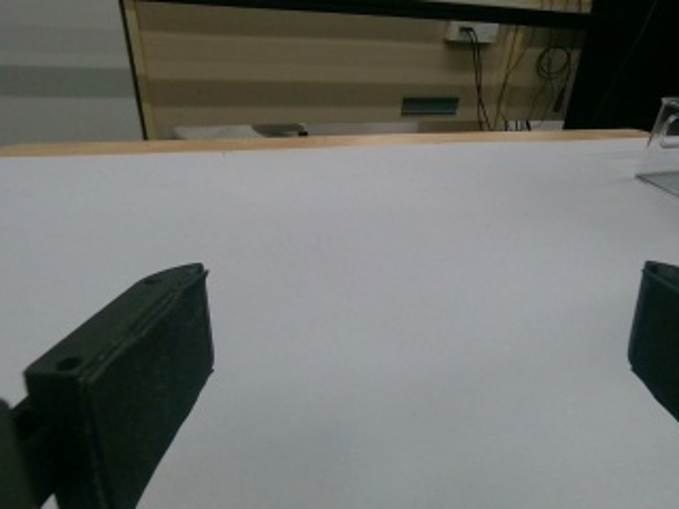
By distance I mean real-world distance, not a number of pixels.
**Question:** Distance between pixel 631,107 and pixel 162,90 please
**Answer:** 137.4 cm

**Question:** Depth check: is pixel 525,272 in front of pixel 631,107 from the camera's point of view? Return a boolean.
**Answer:** true

**Question:** What distance separates pixel 665,149 from the camera?
**Answer:** 38.7 cm

**Question:** What's the distance from my viewpoint to pixel 559,261?
**Answer:** 28.2 cm

**Question:** What distance separates pixel 580,306 from the camera?
**Answer:** 24.2 cm

**Question:** If you measured from the camera, would pixel 162,90 or pixel 306,471 be closer?
**Answer:** pixel 306,471

**Question:** Give an estimate of the distance between pixel 525,272 and pixel 306,471.
**Answer:** 17.7 cm

